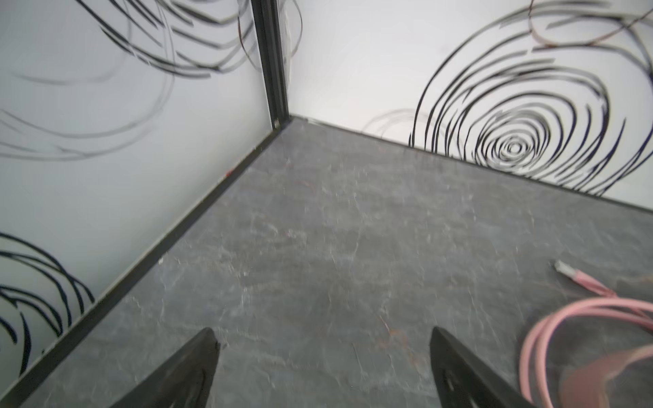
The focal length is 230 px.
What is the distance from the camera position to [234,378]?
19.2 centimetres

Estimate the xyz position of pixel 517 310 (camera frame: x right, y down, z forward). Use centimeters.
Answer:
(19.7, 9.8, 23.1)

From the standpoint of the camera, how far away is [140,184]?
0.934 ft

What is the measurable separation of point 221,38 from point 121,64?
0.14 m

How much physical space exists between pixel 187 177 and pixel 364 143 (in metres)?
0.29

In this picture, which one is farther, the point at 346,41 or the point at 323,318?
the point at 346,41

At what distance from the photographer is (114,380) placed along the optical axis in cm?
19.0

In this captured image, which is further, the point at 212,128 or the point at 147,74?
the point at 212,128

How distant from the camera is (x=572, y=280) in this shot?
25.1 cm

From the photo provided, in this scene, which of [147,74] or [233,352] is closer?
[233,352]

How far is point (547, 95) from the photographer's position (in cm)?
32.1

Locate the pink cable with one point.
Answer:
[559,316]

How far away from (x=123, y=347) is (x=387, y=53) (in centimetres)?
48.0

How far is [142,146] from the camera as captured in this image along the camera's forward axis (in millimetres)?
274

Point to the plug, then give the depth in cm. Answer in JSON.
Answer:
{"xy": [566, 270], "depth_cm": 24.9}

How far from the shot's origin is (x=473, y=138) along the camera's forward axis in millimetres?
390

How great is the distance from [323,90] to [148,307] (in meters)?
0.42

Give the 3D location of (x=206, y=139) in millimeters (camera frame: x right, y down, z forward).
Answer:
(-185, -100, 356)

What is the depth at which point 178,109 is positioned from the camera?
11.85 inches
